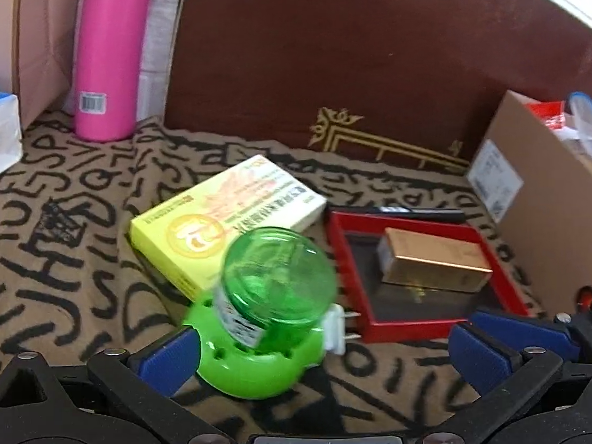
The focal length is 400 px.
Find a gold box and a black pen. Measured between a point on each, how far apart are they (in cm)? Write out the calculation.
Gold box: pixel (433, 262), depth ≈ 26.7 cm
Black pen: pixel (417, 212), depth ≈ 32.9 cm
Offset across the image ≈ 3.8 cm
Depth offset = 32.9 - 26.7 = 6.2 cm
Total distance = √(offset across the image² + depth offset²) = √(3.8² + 6.2²) = 7.3 cm
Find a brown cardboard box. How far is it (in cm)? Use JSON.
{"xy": [572, 233], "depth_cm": 28.7}
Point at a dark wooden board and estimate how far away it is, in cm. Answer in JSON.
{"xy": [391, 57], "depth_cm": 37.3}
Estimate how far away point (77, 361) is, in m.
0.166
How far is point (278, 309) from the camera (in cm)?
14.1
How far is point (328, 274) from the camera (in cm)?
15.8
